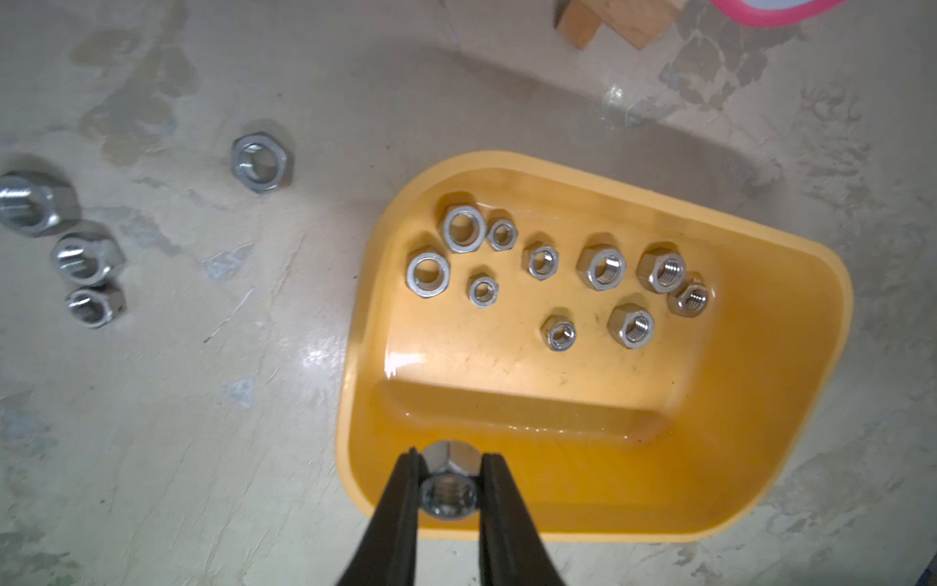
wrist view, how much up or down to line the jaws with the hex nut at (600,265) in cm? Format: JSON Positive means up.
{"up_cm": 0.8}
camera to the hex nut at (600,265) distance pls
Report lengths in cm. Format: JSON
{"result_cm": 20.0}
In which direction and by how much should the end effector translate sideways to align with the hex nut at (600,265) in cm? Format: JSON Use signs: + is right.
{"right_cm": 9.0}
